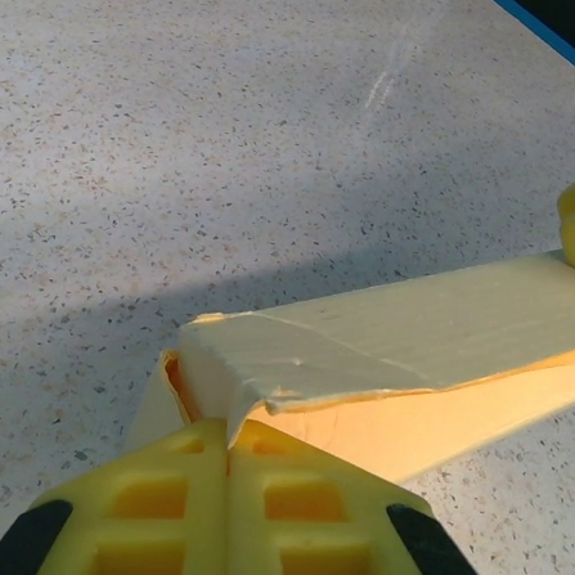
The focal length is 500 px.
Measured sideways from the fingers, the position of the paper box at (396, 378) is 33 millimeters right.
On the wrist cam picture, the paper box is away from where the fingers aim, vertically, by 8 millimeters up.
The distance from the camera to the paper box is 99 millimeters.
